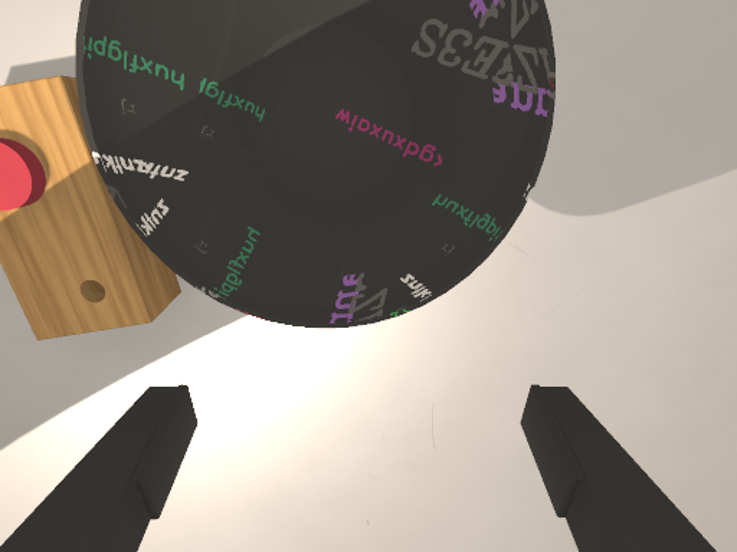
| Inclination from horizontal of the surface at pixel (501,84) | 53 deg |
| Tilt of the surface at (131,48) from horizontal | 55 deg |
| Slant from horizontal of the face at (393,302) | 67 deg |
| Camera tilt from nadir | 20 deg |
